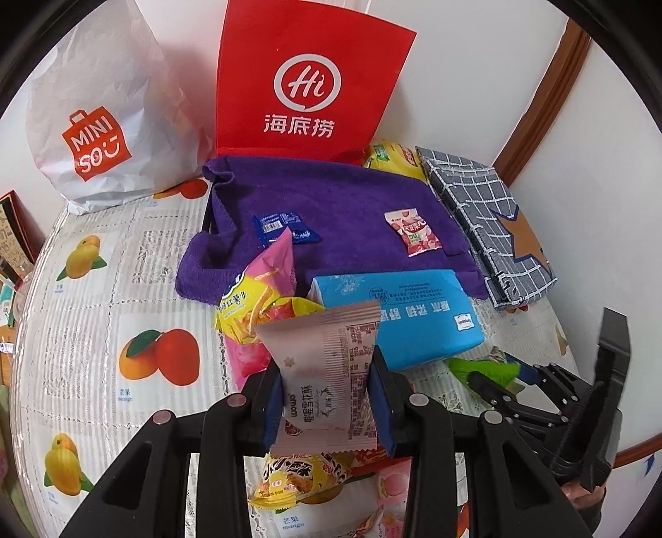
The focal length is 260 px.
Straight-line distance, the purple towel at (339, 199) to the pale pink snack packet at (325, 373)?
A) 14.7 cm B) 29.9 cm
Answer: B)
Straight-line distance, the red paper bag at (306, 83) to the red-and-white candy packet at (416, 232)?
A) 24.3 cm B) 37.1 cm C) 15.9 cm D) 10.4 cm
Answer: A)
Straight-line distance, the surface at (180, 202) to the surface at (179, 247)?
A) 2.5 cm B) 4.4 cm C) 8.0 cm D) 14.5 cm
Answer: C)
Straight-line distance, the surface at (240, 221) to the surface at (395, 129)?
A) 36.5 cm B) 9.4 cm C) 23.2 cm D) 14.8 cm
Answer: A)
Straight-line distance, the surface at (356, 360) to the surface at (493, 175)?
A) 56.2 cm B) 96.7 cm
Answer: A)
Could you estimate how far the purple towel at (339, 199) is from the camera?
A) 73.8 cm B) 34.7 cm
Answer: B)
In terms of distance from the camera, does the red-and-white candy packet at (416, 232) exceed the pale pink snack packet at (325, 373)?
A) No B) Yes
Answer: B)
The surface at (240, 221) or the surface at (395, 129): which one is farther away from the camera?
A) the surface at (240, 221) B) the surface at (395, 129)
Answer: B)
